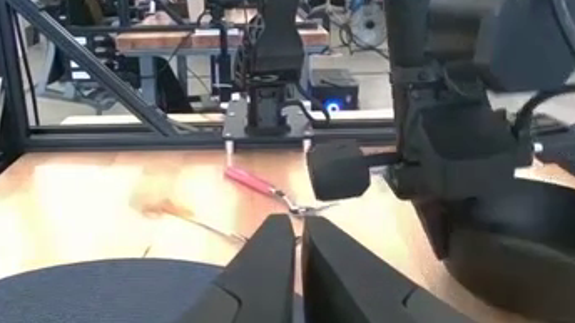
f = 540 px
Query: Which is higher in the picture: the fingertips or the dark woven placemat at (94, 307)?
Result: The fingertips.
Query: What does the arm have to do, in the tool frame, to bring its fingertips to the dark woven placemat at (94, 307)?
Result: Left 13.3 cm, then down 20.8 cm, then forward 26.6 cm.
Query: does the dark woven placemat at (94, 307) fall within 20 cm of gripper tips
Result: No.
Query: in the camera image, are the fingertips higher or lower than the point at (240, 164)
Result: Lower.
